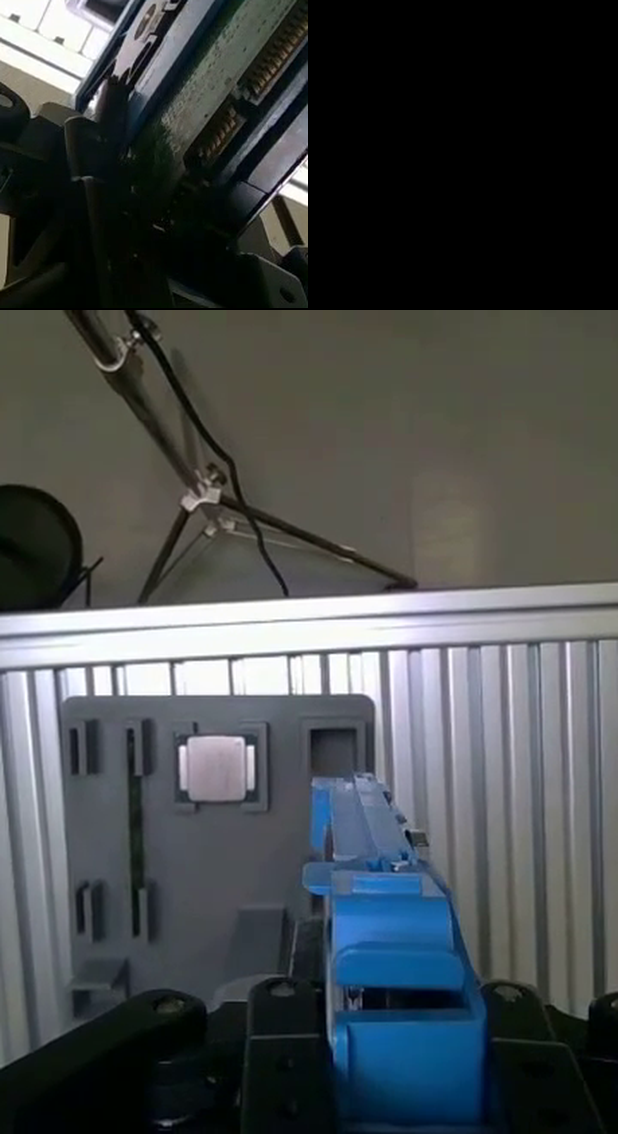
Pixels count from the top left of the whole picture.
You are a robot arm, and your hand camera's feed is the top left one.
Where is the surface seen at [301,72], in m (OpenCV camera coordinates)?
(0.027, -0.015, 0.099)

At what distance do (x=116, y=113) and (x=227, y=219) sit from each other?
0.152ft

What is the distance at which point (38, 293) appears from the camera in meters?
0.080

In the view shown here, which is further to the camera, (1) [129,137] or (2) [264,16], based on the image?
(1) [129,137]

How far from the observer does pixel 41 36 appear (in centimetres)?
43.6

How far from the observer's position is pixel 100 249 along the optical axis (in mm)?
85

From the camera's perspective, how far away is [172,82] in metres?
0.128

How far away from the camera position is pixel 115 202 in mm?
100

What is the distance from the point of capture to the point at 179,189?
108 millimetres

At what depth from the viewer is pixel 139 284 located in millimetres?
82

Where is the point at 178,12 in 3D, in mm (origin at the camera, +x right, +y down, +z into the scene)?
(7, -39, 146)

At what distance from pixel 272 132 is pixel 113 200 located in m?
0.033

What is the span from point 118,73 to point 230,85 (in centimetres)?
6.6

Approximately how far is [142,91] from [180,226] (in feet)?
0.139

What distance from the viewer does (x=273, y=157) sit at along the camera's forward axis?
0.106 metres

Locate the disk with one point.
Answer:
(264, 34)
